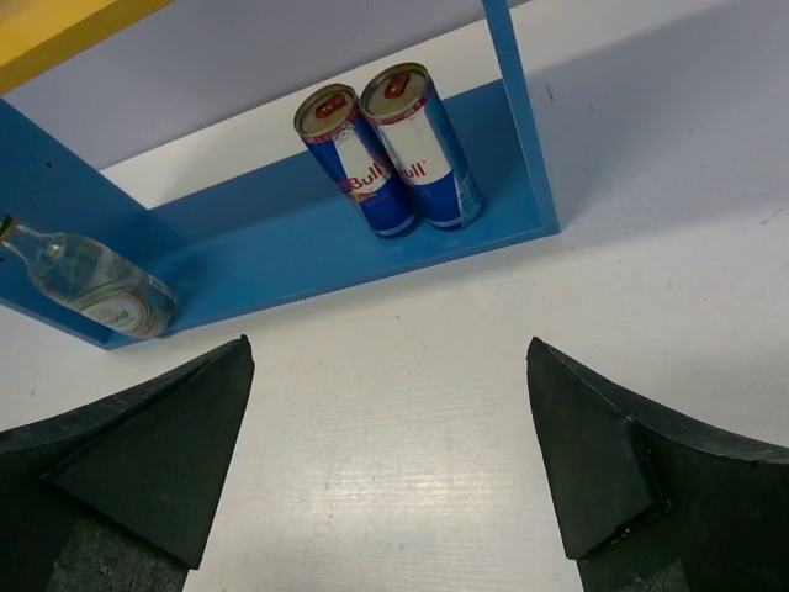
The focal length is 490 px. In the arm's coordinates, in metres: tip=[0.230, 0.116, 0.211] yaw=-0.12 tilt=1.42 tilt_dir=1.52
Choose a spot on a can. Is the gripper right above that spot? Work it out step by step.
Can: pixel (329, 123)
Spot straight below the gripper: (527, 473)
Error right in the image: about -0.081 m
Error up in the image: about 0.210 m
Image right, in the arm's axes = (cos(yaw), sin(yaw)) = (cos(-0.12), sin(-0.12)) = (0.993, -0.120)
Image up, in the arm's axes = (-sin(yaw), cos(yaw)) = (0.120, 0.993)
Move = error right * image right + error up * image up = -0.081 * (0.993, -0.120) + 0.210 * (0.120, 0.993) = (-0.055, 0.218) m
New position = tip + move = (0.230, 0.116) + (-0.055, 0.218) = (0.175, 0.334) m
Length of the move = sqrt((-0.055)^2 + 0.218^2) = 0.225 m
Lined up (within 0.02 m)? 0.225 >= 0.02, so no
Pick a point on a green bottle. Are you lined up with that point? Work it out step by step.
Green bottle: pixel (72, 268)
Spot straight below the gripper: (527, 473)
Error right in the image: about -0.354 m
Error up in the image: about 0.174 m
Image right, in the arm's axes = (cos(yaw), sin(yaw)) = (cos(-0.12), sin(-0.12)) = (0.993, -0.120)
Image up, in the arm's axes = (-sin(yaw), cos(yaw)) = (0.120, 0.993)
Move = error right * image right + error up * image up = -0.354 * (0.993, -0.120) + 0.174 * (0.120, 0.993) = (-0.331, 0.215) m
New position = tip + move = (0.230, 0.116) + (-0.331, 0.215) = (-0.101, 0.331) m
Length of the move = sqrt((-0.331)^2 + 0.215^2) = 0.395 m
Lined up (within 0.02 m)? 0.395 >= 0.02, so no
